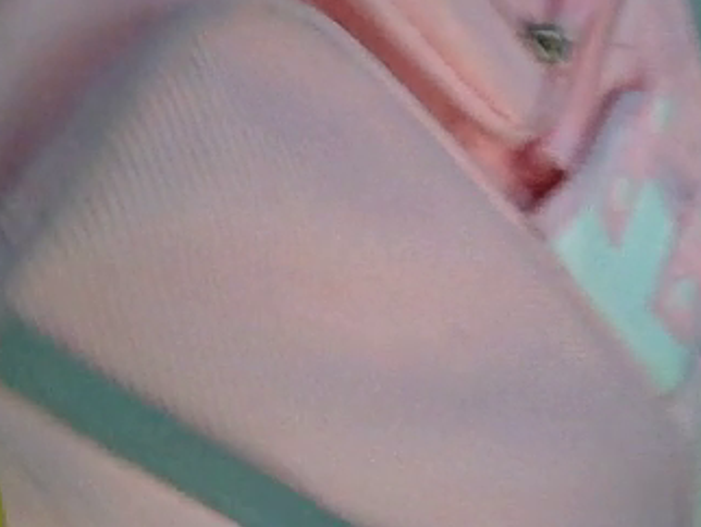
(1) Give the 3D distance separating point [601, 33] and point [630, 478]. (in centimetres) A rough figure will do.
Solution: Roughly 13cm in a straight line.
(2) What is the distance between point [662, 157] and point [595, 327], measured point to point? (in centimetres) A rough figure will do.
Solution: About 7cm apart.
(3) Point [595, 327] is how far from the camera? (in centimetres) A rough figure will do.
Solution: 23cm, roughly.
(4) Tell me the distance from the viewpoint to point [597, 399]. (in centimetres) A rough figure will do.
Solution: Its depth is about 24cm.
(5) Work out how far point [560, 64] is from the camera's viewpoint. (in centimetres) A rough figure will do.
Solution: I'd estimate 24cm.
